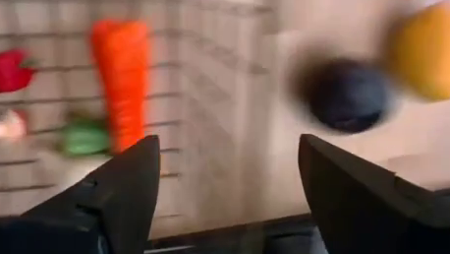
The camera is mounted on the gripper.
Question for the scene: gripper goes 10 inches ahead in its facing direction — is the orange toy carrot at (123, 81) still beyond it? no
Would you say the orange toy carrot at (123, 81) is left or right of the gripper? Left, as far as I can tell.
